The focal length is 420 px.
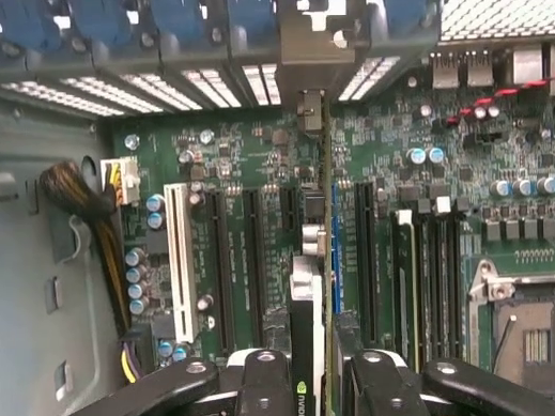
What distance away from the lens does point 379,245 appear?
235mm

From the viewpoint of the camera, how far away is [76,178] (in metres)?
0.17

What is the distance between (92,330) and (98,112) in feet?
0.36

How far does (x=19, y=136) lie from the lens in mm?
166

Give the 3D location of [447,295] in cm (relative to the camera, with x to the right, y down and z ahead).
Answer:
(9.6, 4.9, 23.4)

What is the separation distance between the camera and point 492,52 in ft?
0.68

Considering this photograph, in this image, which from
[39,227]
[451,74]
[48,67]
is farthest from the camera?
[451,74]

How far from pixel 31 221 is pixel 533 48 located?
23.9 cm

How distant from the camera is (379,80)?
0.566ft

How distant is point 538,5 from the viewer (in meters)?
0.15

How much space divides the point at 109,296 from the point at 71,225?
64mm

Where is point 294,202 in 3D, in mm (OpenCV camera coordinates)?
(9, -3, 230)

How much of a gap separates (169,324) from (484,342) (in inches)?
7.07

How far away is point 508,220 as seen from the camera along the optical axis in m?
0.23

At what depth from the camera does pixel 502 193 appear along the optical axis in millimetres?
223

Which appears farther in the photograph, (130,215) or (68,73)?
(130,215)

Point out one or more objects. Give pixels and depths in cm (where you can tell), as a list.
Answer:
- processor socket [536, 334]: 23.5 cm
- green motherboard [234, 162]: 23.4 cm
- gpu [320, 258]

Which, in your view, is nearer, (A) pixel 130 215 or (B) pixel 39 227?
(B) pixel 39 227
